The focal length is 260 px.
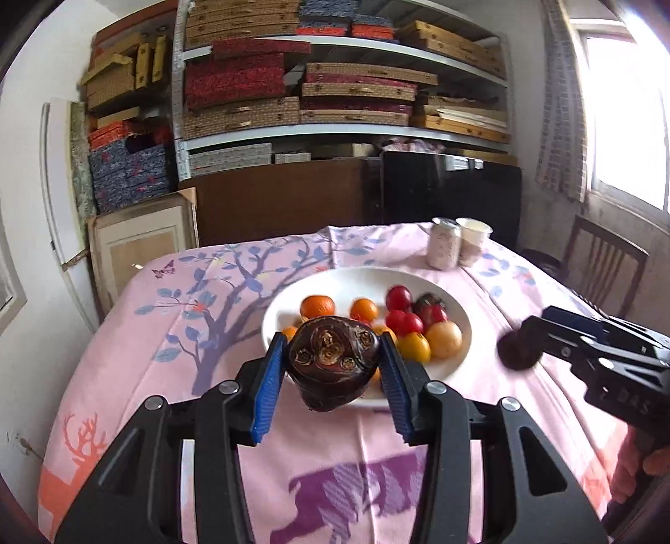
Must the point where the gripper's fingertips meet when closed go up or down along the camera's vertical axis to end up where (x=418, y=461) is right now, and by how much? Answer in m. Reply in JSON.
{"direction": "down", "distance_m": 0.127}

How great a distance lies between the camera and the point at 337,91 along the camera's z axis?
3.082 feet

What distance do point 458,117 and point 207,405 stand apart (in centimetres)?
150.3

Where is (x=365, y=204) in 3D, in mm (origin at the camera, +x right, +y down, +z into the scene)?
(160, -340, 1189)

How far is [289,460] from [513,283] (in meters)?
0.463

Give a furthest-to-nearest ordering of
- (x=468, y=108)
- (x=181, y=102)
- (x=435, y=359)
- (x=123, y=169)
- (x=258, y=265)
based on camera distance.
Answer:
(x=468, y=108) > (x=123, y=169) > (x=181, y=102) > (x=258, y=265) > (x=435, y=359)

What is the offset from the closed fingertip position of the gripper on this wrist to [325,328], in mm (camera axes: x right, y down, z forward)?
(-2, -11, -17)

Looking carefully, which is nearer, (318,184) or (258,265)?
(258,265)

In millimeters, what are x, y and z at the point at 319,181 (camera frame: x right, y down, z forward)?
(-56, -428, 1115)

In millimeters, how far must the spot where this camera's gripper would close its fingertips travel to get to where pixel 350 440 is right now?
134

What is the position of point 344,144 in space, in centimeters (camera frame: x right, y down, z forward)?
(6.4, -64.1, 114.8)

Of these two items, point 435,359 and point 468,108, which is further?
point 468,108

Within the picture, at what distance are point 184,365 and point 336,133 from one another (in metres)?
1.134

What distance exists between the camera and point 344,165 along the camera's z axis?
111.0 cm

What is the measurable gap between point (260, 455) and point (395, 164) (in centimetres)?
115.3

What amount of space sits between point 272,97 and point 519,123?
1.479m

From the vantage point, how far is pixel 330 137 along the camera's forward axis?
1.163 metres

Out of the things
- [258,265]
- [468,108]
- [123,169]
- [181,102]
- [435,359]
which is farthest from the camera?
[468,108]

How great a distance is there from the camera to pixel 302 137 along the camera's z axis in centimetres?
113.8

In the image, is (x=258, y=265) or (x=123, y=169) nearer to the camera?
(x=258, y=265)

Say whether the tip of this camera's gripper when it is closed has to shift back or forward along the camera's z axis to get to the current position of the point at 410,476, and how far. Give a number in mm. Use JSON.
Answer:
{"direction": "forward", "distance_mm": 30}

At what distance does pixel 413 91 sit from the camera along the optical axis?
969mm

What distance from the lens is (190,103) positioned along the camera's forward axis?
0.770 meters

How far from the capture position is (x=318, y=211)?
1.159 m

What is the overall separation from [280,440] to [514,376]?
27.0 cm

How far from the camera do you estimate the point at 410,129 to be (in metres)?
1.107

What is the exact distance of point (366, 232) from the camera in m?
0.633
